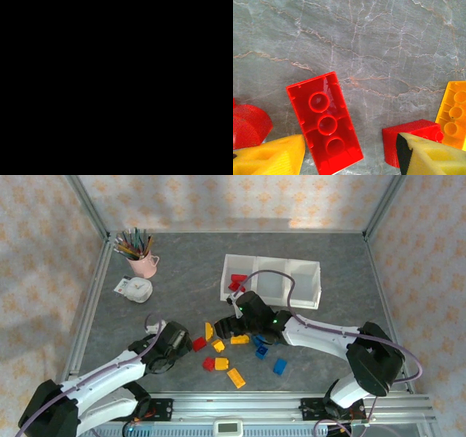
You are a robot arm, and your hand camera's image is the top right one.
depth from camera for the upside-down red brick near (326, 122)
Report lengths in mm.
99 mm
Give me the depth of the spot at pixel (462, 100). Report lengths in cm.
13.1 cm
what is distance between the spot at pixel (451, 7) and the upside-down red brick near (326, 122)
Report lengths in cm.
17.4 cm
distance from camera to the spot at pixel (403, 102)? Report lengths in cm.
13.5 cm
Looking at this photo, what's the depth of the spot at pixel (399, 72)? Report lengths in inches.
5.2 in
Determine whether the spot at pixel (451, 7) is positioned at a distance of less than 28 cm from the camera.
yes
